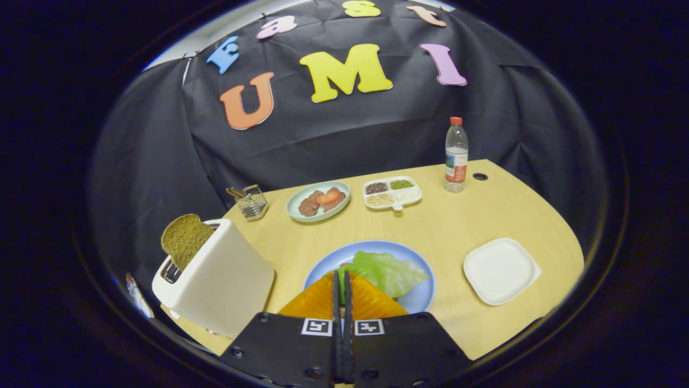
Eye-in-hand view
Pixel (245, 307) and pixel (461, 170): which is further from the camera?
pixel (461, 170)
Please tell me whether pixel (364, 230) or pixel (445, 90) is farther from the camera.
pixel (445, 90)
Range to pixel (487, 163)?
54.0 centimeters
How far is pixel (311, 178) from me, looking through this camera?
81.3 centimeters
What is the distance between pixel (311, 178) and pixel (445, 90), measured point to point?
81.2 centimeters
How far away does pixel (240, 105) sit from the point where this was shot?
60.4 centimeters
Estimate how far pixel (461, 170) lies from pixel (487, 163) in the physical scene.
32.8 centimeters
